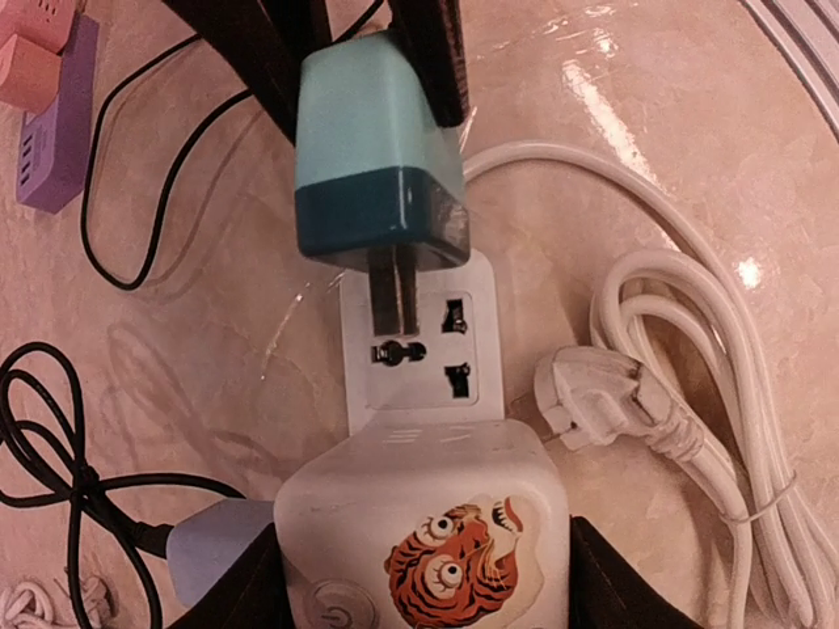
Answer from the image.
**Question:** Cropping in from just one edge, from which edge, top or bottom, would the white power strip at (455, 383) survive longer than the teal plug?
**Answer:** top

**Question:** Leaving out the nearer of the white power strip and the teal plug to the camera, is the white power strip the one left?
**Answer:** yes

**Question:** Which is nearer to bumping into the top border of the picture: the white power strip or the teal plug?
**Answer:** the teal plug

